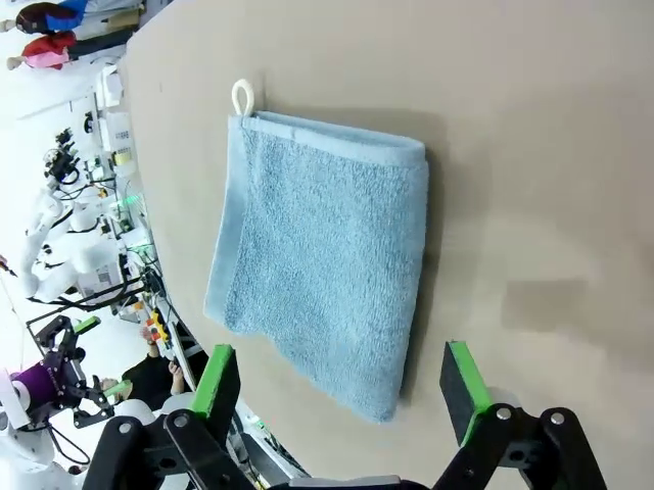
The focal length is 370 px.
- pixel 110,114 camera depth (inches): 54.4
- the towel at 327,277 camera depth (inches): 9.0
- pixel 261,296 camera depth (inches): 11.2
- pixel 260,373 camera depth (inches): 17.8
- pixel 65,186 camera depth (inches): 58.0
